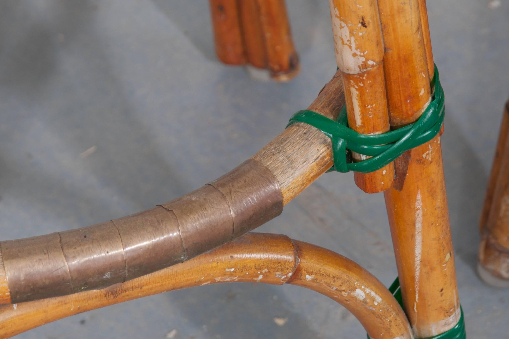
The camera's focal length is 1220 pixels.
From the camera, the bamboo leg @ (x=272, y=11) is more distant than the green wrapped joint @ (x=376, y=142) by 14.9 inches.
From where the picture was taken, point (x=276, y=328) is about 34.2 inches away.
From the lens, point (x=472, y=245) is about 35.8 inches away.
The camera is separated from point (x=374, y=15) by 23.2 inches.
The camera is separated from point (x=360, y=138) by 24.3 inches.
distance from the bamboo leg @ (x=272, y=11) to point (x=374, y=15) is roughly 16.3 inches
